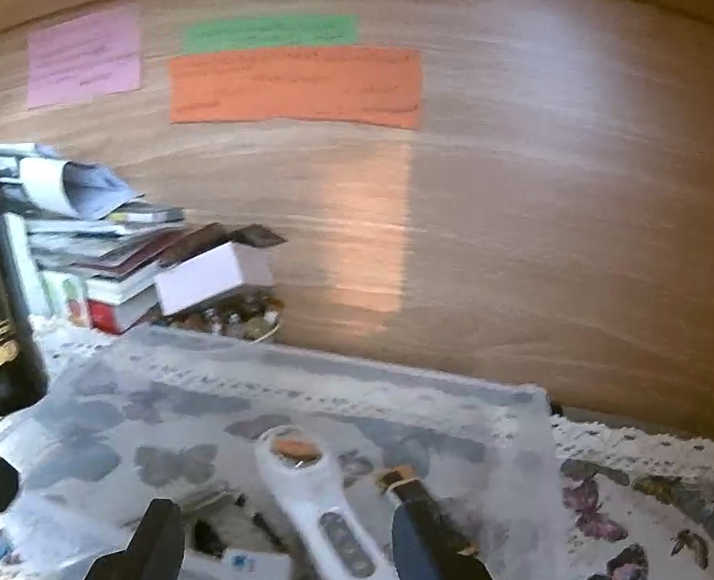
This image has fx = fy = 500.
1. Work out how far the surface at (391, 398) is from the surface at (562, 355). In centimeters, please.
Looks like 15.3 centimeters.
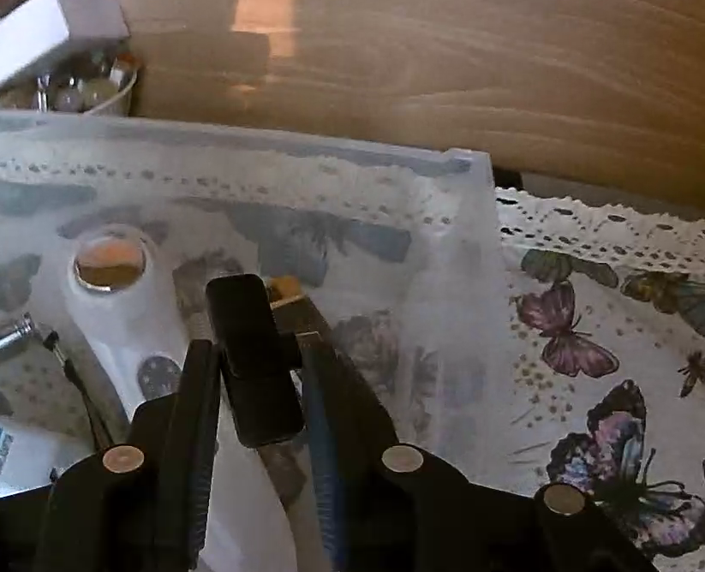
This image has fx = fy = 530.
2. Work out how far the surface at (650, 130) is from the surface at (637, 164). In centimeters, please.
Looks like 2.6 centimeters.
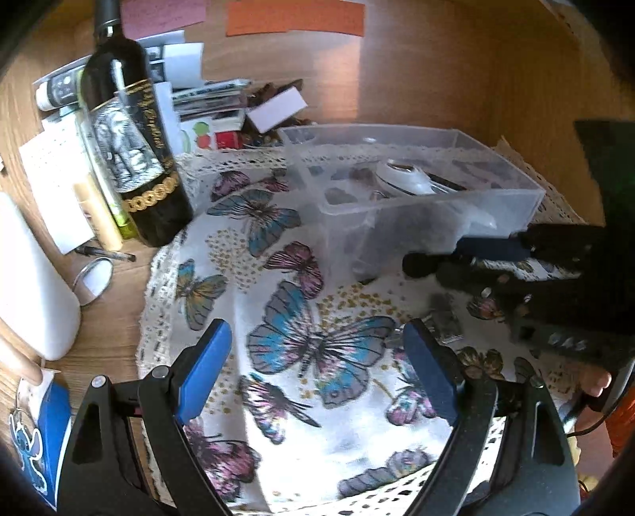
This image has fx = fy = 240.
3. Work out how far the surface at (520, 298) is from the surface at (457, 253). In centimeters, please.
Looks like 7.9 centimeters.
